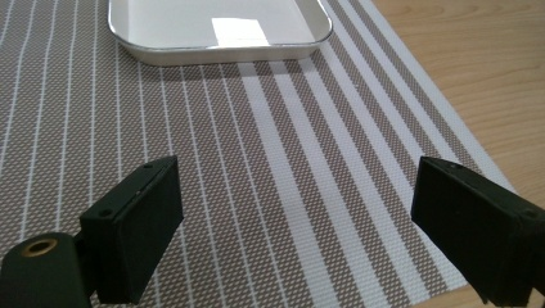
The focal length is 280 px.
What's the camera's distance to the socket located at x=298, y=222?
There isn't a socket in this view.
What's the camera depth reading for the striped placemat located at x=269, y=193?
14.6 centimetres
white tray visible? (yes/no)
yes
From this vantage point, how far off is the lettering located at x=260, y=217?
I'd need a view that shows the lettering, and this one doesn't.
